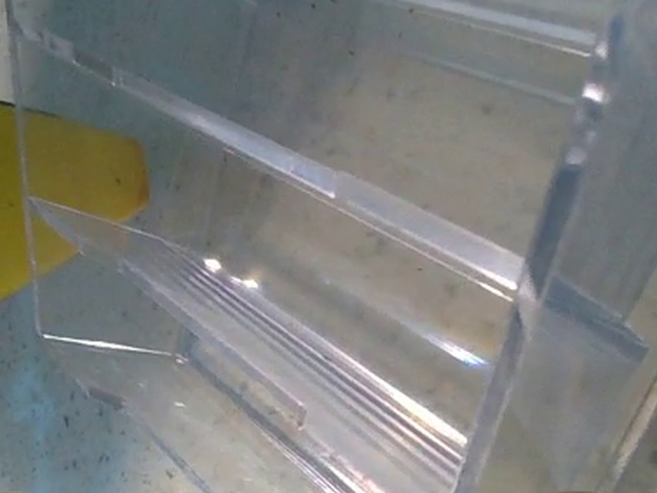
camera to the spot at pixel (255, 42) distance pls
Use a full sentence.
The distance from the camera to the spot at pixel (255, 42) is 6.2 in.
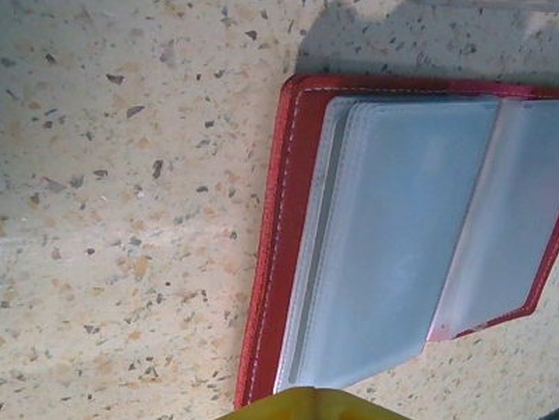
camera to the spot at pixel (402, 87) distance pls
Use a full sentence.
The distance from the camera to the spot at pixel (402, 87) is 5.7 in.
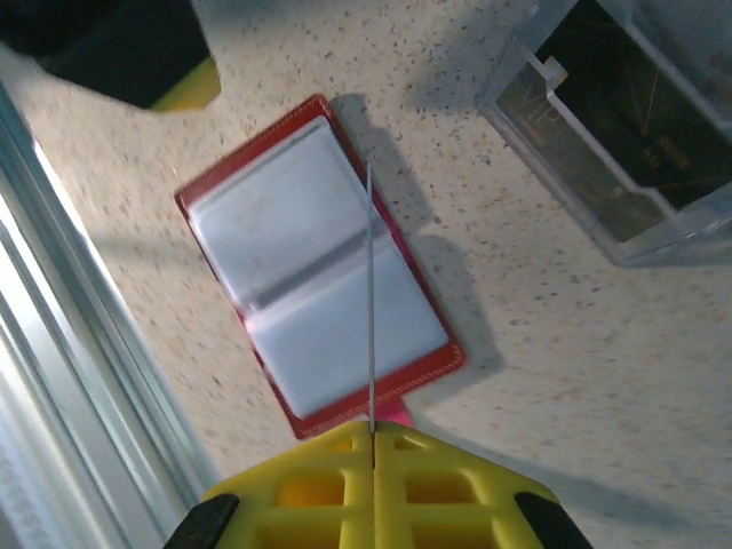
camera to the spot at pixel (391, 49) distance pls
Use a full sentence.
The distance from the camera to the spot at pixel (391, 49) is 8.9 in.
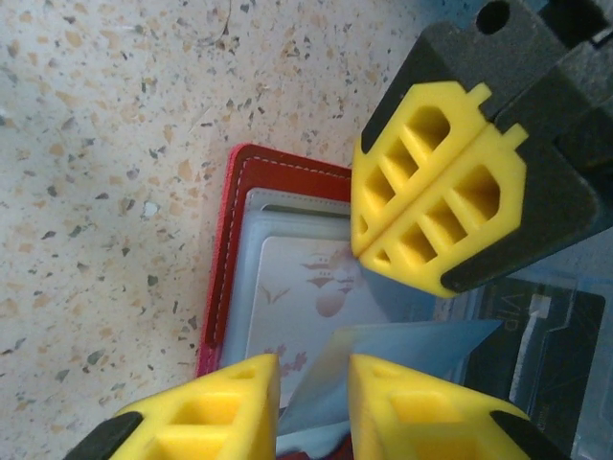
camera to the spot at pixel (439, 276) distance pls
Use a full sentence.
The distance from the camera to the spot at pixel (439, 276) is 3.5 in.
